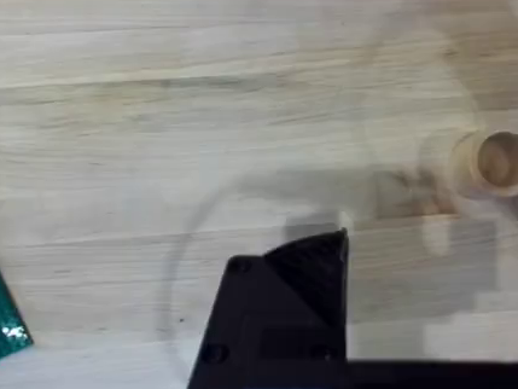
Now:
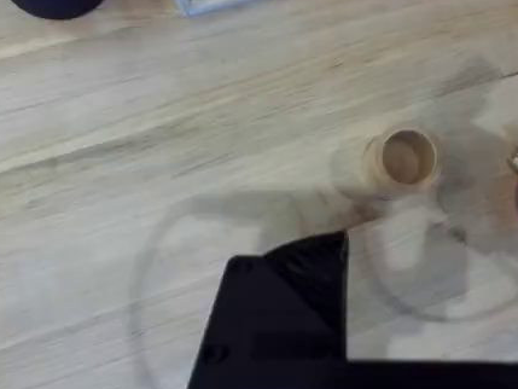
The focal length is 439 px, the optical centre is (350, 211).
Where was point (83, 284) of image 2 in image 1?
[167, 202]
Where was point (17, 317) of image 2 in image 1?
[104, 216]
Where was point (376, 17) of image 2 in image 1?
[503, 13]
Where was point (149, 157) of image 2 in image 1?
[252, 100]
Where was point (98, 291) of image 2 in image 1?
[178, 212]
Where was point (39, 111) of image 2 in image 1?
[166, 34]
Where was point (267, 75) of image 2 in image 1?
[382, 47]
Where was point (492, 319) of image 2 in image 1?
out of view
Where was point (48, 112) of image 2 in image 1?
[174, 37]
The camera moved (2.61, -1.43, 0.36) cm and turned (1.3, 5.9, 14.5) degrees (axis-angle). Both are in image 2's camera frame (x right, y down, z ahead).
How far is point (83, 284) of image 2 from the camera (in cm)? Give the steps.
Match in image 1: (167, 202)
Lens distortion: small
Corrected for the turn = (167, 202) rotated by (-1.3, -5.9, -14.5) degrees = (117, 266)
Parallax in x = 117 − 83 = 34 px
Pixels from centre = 117 − 350 = -233 px
Depth = (focal length × move right − pixels from centre × move ahead) ÷ parallax = (439 × 2.61 − (-233) × 0.36) ÷ 34 = (1145.79 − (-83.88)) ÷ 34 = 1229.67 ÷ 34 = 36.2 cm
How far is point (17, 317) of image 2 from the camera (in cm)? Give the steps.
Match in image 1: (104, 216)
Lens distortion: small
Corrected for the turn = (104, 216) rotated by (-1.3, -5.9, -14.5) degrees = (52, 298)
Parallax in x = 52 − 17 = 35 px
Pixels from centre = 52 − 350 = -298 px
Depth = (focal length × move right − pixels from centre × move ahead) ÷ parallax = (439 × 2.61 − (-298) × 0.36) ÷ 35 = (1145.79 − (-107.28)) ÷ 35 = 1253.07 ÷ 35 = 35.8 cm
